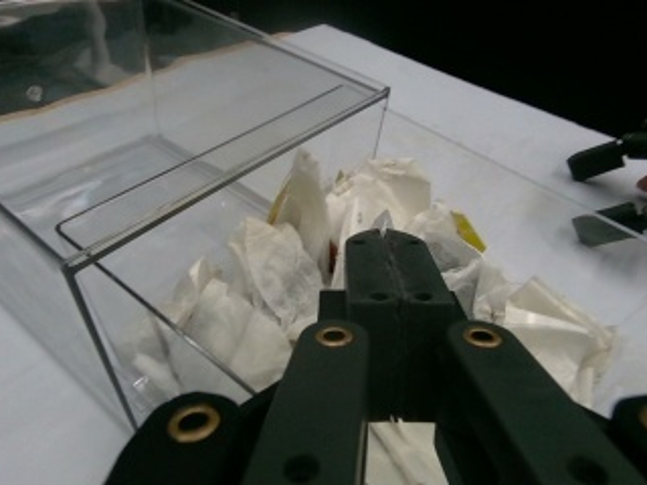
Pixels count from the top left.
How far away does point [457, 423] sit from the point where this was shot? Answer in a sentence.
That's 7.2 centimetres.

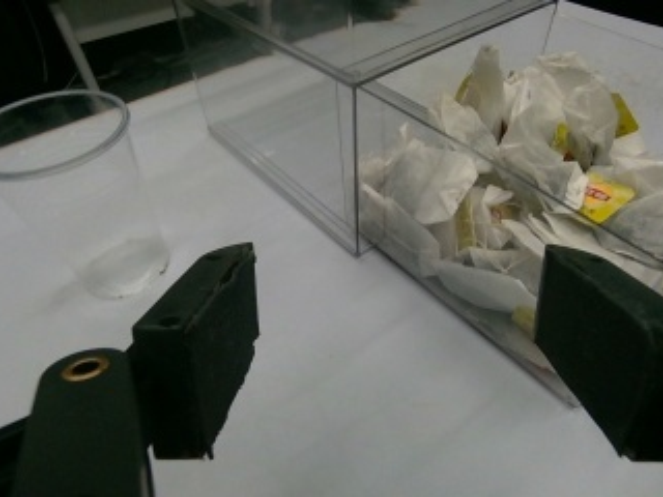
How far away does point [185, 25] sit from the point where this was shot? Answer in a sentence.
That's 29.9 centimetres.

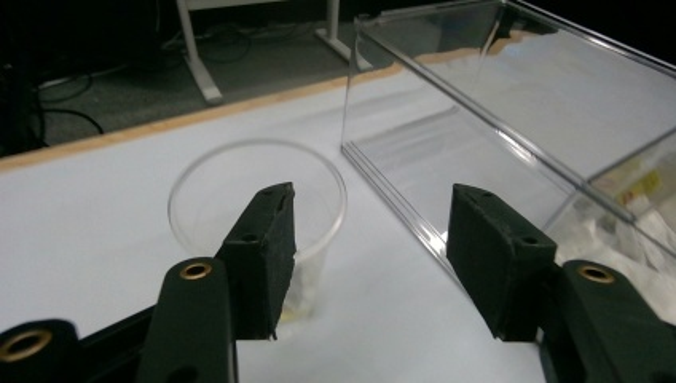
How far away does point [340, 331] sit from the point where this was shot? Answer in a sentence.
That's 19.8 centimetres.

